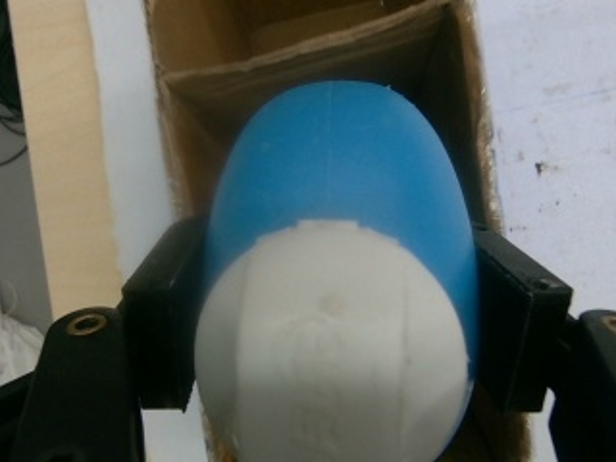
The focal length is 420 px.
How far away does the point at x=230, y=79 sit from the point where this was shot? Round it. Roughly 5 in from the viewpoint.
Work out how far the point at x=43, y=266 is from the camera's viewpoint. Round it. Looks like 43 in.
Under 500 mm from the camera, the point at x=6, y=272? No
